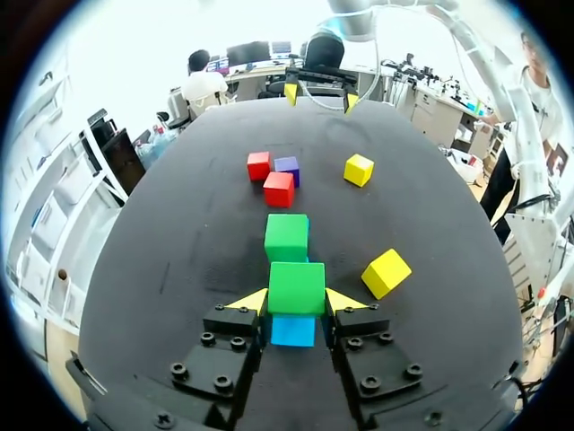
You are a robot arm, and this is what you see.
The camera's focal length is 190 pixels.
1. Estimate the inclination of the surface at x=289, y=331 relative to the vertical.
86 deg
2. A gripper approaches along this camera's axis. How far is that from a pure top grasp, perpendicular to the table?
41 deg
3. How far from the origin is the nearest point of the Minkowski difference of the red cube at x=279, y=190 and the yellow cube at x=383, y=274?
4.6 in
